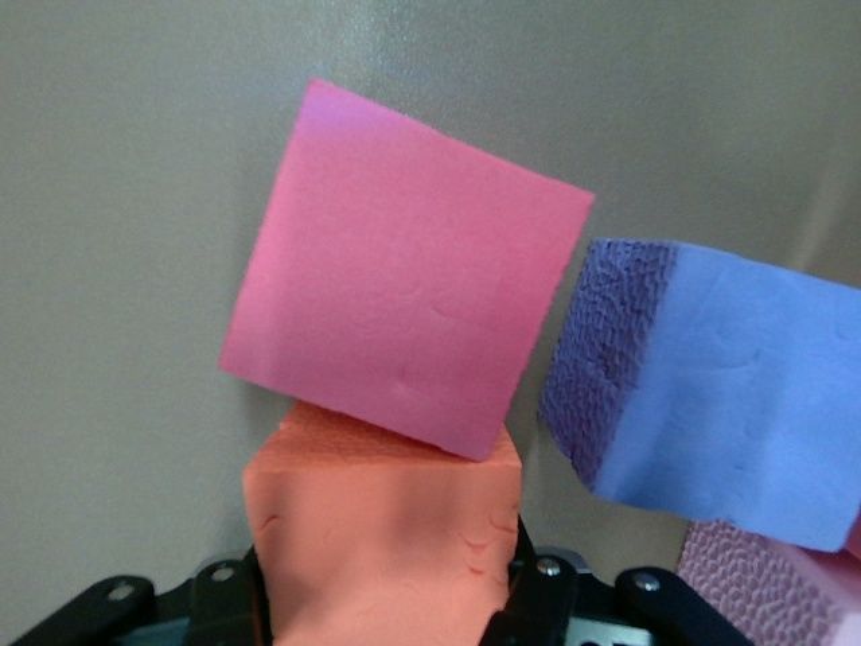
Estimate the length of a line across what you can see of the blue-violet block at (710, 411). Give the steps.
True span ≈ 5.8 cm
Edges: (685, 517), (746, 259)
Apparent span = √((746 − 685)² + (517 − 259)²) = 265 px
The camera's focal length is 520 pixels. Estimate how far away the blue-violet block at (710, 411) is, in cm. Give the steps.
Depth = focal length × true span ÷ apparent span = 520 × 5.8 ÷ 265 = 11.4 cm
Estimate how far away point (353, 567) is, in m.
0.107
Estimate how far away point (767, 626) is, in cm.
14.0
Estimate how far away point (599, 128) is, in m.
0.155
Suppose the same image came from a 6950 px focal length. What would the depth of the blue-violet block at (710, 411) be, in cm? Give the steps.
Depth = focal length × true span ÷ apparent span = 6950 × 5.8 ÷ 265 = 152.1 cm
